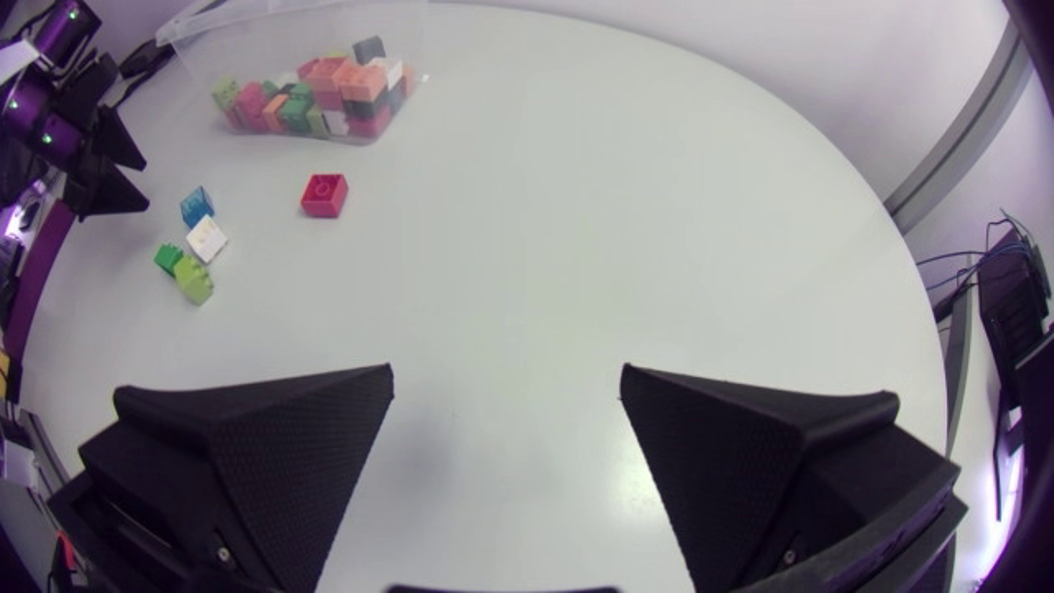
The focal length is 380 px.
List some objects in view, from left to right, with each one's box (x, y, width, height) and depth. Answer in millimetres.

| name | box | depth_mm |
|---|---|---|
| clear plastic bin | [156, 0, 272, 143] | 251 |
| lime green toy brick | [175, 257, 39, 48] | 225 |
| lime green toy brick | [212, 76, 28, 36] | 281 |
| red toy brick | [236, 81, 32, 51] | 294 |
| orange toy brick | [264, 94, 24, 39] | 311 |
| lime green toy brick | [278, 97, 33, 36] | 305 |
| red toy brick | [301, 173, 46, 44] | 279 |
| orange toy brick | [303, 58, 44, 34] | 257 |
| lime green toy brick | [306, 104, 23, 33] | 315 |
| red toy brick | [313, 91, 30, 19] | 286 |
| orange toy brick | [341, 66, 46, 36] | 276 |
| red toy brick | [347, 105, 45, 33] | 323 |

